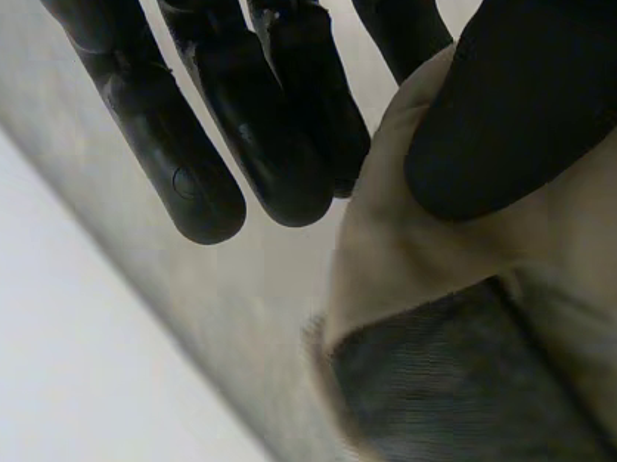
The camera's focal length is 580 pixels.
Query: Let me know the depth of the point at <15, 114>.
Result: 0.732 m
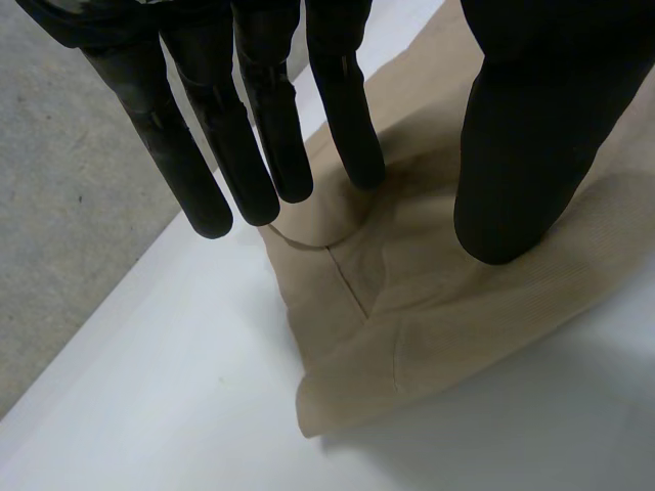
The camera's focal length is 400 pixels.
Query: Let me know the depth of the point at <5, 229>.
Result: 0.458 m
